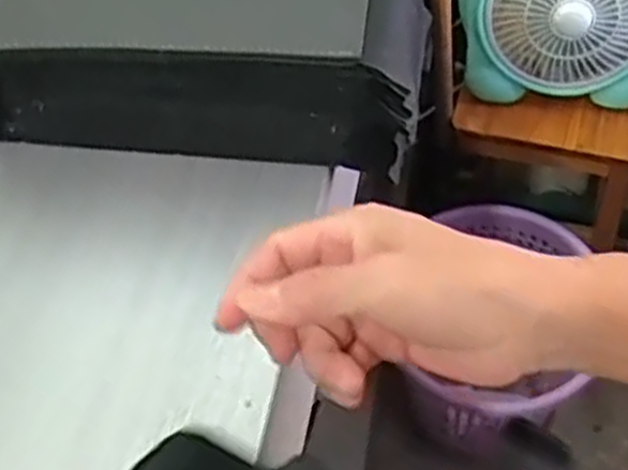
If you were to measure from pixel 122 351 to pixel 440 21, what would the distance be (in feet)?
1.789

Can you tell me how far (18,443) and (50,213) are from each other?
0.144 metres

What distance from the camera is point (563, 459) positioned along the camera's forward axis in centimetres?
37.5

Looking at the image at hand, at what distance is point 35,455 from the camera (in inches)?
17.85

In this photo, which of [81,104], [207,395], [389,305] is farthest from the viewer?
[81,104]

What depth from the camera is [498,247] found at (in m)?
0.342

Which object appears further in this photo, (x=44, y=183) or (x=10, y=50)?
(x=44, y=183)

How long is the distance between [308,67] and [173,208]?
0.132 m

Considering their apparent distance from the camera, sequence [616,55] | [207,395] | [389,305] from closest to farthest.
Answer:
[389,305], [207,395], [616,55]

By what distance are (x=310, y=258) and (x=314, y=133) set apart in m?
0.165

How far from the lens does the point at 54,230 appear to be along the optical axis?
523 millimetres

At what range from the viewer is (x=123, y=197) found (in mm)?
538

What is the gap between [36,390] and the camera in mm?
472

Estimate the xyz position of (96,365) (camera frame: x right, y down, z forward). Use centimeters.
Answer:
(-11.8, 7.1, 47.3)

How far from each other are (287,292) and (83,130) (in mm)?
260

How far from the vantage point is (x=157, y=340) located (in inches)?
18.71

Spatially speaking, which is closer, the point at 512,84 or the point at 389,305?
the point at 389,305

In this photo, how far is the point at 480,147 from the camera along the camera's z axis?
0.990m

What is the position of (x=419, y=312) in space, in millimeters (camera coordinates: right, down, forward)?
(42, 30, 332)

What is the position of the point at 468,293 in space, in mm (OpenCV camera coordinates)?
(61, 23, 329)

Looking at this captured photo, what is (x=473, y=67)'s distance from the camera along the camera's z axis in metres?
0.973

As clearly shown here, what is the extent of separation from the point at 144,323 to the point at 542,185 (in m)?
1.043

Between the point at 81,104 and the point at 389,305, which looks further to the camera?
the point at 81,104
